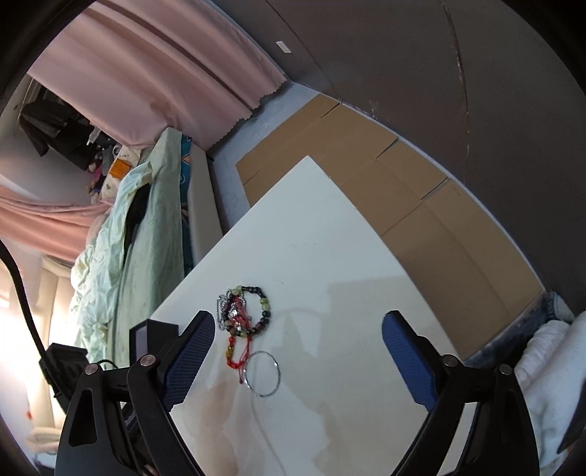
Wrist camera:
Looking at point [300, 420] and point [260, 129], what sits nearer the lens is point [300, 420].
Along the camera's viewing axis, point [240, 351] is twenty-three centimetres out.
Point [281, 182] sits twenty-eight centimetres from the camera.
